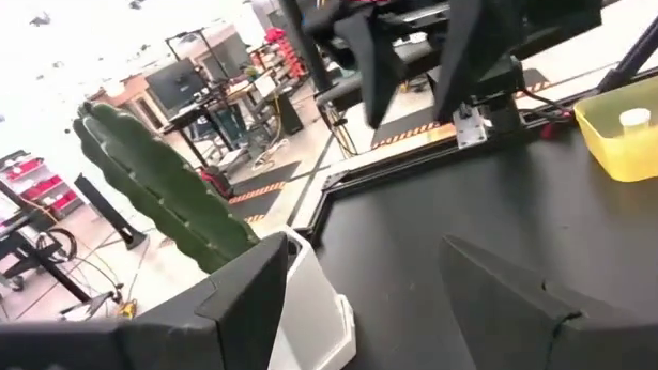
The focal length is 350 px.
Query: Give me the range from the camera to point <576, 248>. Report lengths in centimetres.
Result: About 36.2 cm
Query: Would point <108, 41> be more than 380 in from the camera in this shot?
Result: No
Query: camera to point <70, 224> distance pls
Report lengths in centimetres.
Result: About 432.0 cm
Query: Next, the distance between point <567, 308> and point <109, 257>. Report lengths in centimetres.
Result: About 464.0 cm
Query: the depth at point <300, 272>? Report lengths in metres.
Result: About 0.336 m
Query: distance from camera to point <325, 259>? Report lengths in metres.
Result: About 0.568 m
